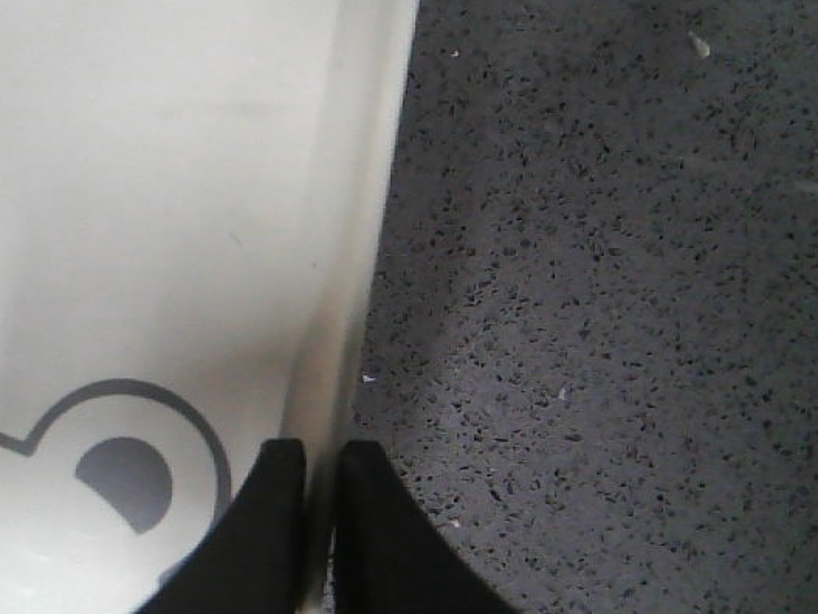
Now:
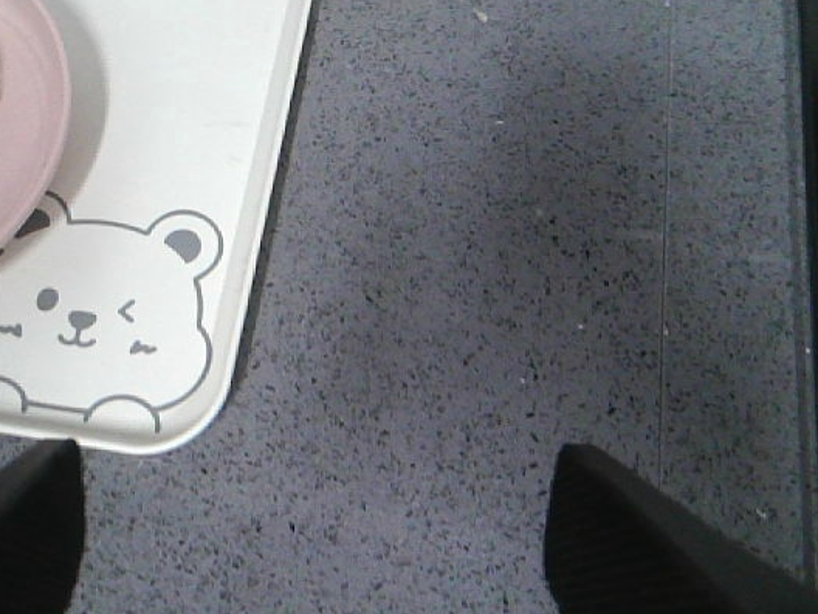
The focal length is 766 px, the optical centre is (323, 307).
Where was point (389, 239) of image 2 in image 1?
[532, 409]
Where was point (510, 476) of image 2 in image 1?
out of view
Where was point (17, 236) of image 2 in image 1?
hidden
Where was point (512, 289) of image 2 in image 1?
[699, 502]
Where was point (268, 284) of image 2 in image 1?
hidden
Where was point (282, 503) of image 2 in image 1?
out of view
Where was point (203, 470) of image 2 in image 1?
out of view
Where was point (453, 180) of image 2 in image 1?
[632, 323]
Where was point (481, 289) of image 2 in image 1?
[655, 498]
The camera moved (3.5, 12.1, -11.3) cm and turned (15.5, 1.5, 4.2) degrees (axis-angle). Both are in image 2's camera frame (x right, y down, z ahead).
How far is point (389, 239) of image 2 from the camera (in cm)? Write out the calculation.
In image 1: (532, 409)
Lens distortion: small
With the camera's turn undone = (532, 409) rotated by (-15.5, -1.5, -4.2) degrees = (540, 615)
Shift in y = 615 - 239 = 376 px
Pixels from centre = 615 - 307 = 308 px
Depth = (focal length × move down - pixels from centre × move ahead) / shift = (766 × 12.1 - 308 × (-11.3)) / 376 = (9268.6 - (-3480.4)) / 376 = 12749 / 376 = 33.9 cm
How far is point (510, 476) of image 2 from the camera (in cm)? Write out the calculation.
In image 1: out of view, so can't triangulate
Estimated depth ≈ 30.3 cm
